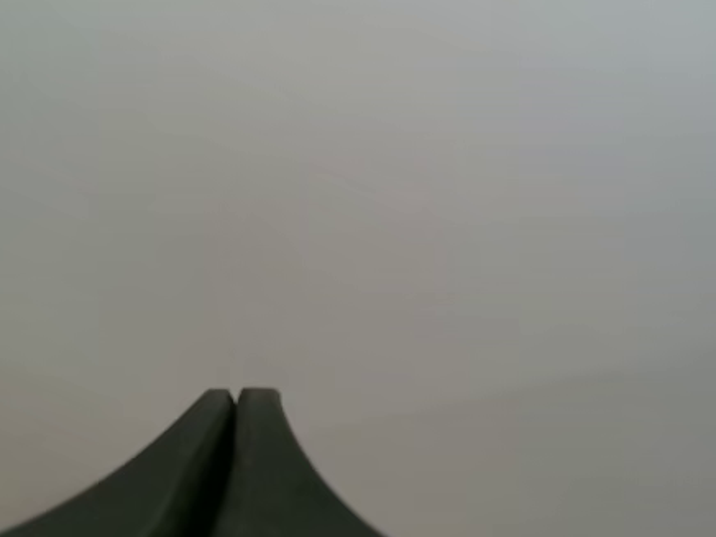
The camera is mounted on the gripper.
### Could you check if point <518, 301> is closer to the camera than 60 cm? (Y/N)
Y.

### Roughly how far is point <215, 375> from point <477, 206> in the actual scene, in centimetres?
Somewhere around 20.9 cm.

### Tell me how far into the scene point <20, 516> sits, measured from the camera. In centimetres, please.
Approximately 50.4 cm.

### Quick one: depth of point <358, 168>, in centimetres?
Maybe 37.9 cm.

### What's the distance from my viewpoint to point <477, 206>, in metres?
The depth is 0.377 m.

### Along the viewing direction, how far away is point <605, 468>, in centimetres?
About 41.9 cm from the camera.

